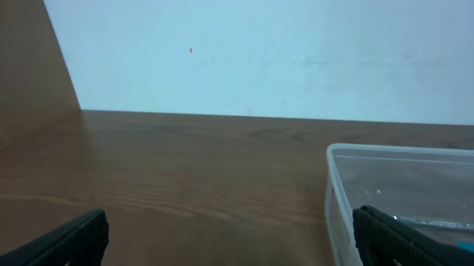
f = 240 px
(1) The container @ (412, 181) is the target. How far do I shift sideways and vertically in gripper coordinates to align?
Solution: 22.9 centimetres to the right, 12.3 centimetres down
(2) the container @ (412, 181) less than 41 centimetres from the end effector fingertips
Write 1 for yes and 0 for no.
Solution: 1
